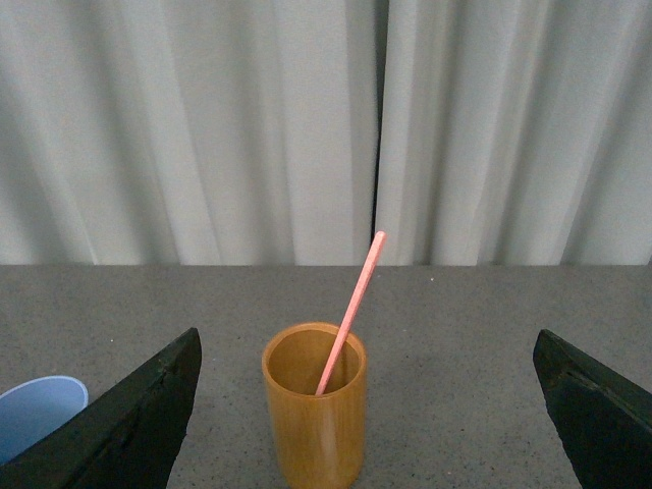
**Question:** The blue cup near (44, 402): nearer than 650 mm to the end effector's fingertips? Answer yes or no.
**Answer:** Yes

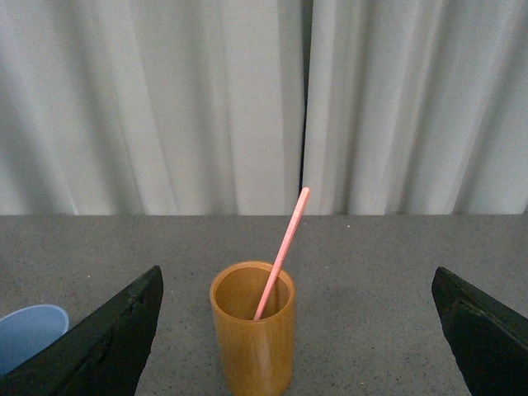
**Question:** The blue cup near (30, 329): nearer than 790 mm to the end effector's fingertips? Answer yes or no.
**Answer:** Yes

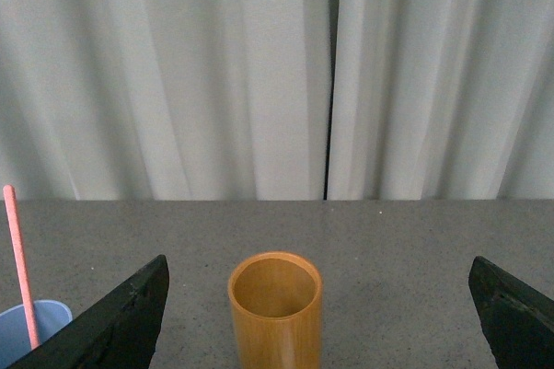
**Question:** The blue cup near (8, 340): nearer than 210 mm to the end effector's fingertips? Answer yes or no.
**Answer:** No

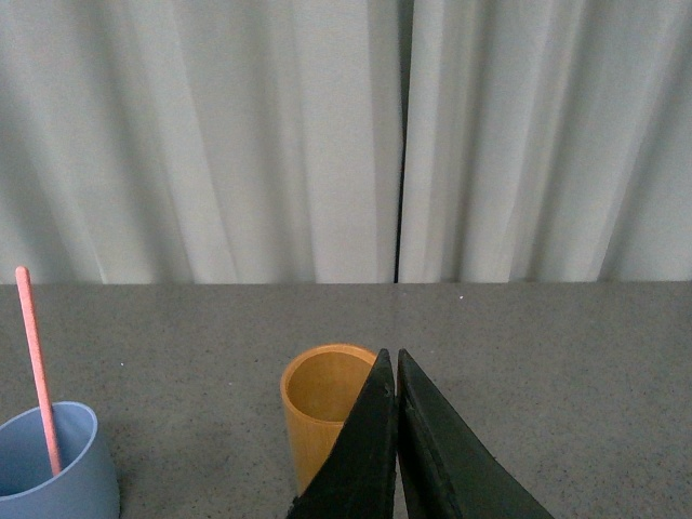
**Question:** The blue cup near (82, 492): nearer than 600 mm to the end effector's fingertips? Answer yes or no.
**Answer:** Yes

